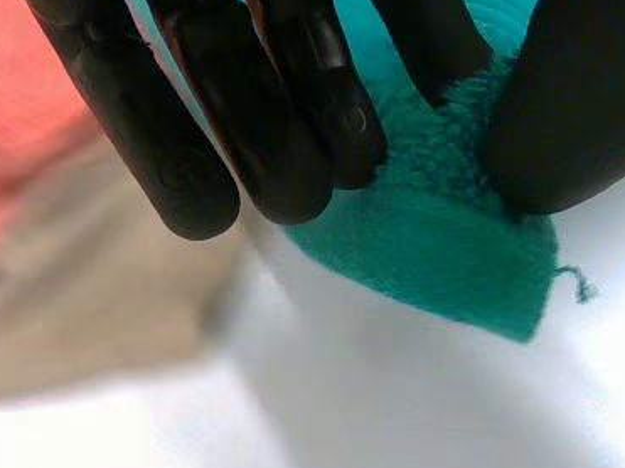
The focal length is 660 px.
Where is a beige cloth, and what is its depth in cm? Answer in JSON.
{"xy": [90, 292], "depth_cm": 26.1}
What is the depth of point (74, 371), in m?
0.26
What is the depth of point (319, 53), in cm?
13.0
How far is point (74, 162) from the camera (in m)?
0.27
